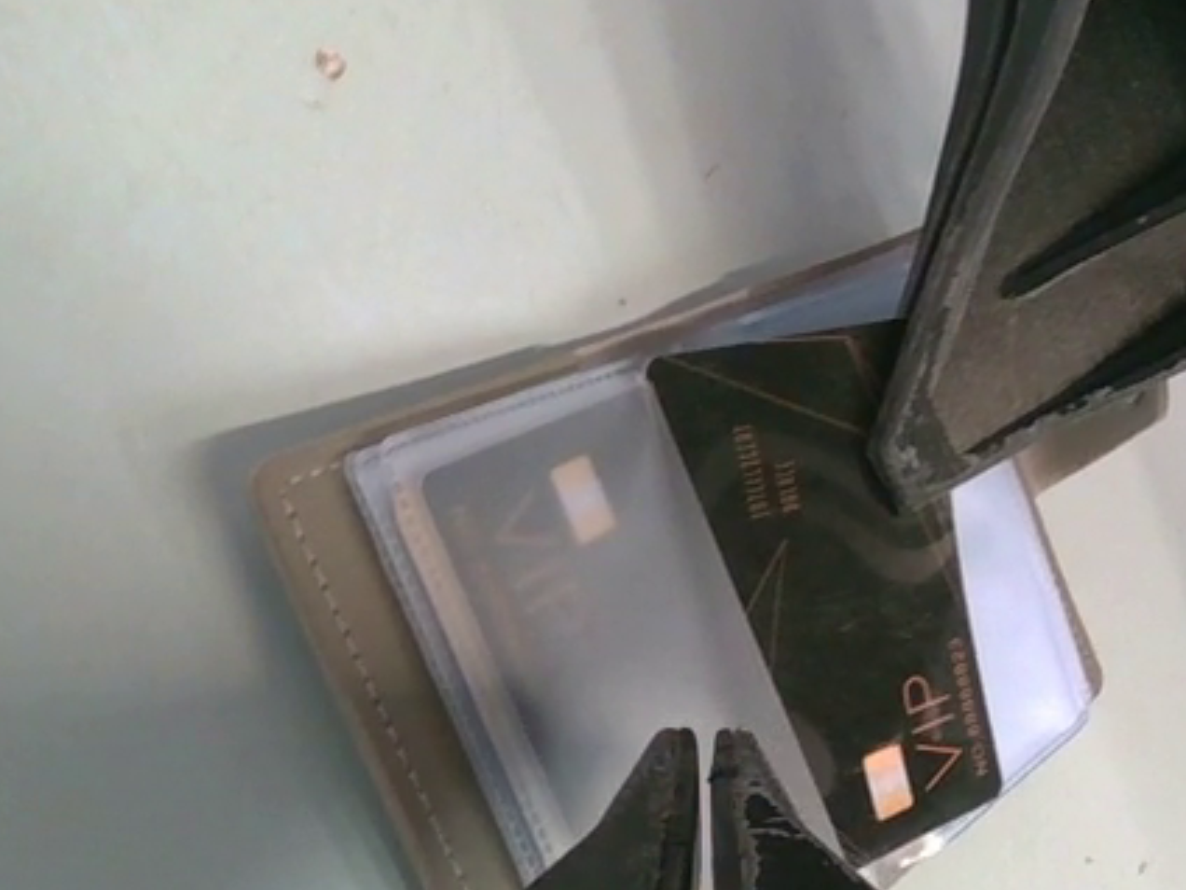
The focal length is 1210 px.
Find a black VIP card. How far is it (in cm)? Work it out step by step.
Location: (837, 561)
Endpoints: (772, 344), (949, 818)
Size in pixels = √((949 − 772)² + (818 − 344)²) = 506 px
Physical size ≈ 8.4 cm
Distance from the camera = focal length × physical size / size in pixels = 1210 × 8.4 / 506 = 20.1 cm
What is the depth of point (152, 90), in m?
0.142
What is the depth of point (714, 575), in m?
0.184
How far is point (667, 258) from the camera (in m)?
0.201
